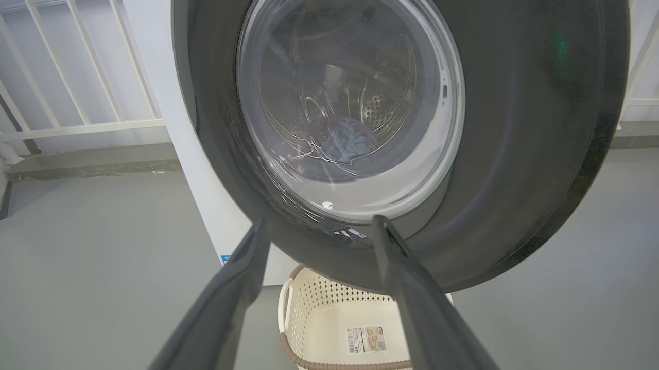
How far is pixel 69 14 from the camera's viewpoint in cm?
87.6

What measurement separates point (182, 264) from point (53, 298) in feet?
1.090

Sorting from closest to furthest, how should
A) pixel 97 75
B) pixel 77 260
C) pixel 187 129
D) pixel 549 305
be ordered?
1. pixel 187 129
2. pixel 549 305
3. pixel 77 260
4. pixel 97 75

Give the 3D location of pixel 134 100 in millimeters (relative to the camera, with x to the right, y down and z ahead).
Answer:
(-831, -342, 1069)

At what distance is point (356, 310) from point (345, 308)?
0.025 metres

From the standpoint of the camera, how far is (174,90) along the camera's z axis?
0.380 meters

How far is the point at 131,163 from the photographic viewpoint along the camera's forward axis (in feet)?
3.747

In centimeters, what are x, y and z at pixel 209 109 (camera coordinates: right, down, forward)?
(-17.3, -10.4, 37.1)

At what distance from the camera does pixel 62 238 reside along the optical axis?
2.768 feet

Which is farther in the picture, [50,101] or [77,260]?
[50,101]

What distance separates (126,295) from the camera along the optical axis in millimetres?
639

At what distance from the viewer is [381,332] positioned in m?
0.519

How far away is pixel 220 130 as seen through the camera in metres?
0.379

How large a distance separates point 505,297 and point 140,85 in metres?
1.445

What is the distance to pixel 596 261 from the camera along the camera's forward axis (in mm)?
631

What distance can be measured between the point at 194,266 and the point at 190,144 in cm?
44.4

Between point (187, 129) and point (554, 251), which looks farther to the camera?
point (554, 251)

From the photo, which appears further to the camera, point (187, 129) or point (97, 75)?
point (97, 75)

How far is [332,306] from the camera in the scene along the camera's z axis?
0.578 meters

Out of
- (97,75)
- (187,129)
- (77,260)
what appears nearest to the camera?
(187,129)

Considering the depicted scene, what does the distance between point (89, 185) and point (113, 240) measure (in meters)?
0.563

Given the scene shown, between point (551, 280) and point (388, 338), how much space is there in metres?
0.445

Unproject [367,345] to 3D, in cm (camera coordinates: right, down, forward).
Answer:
(8.1, 33.3, 49.9)
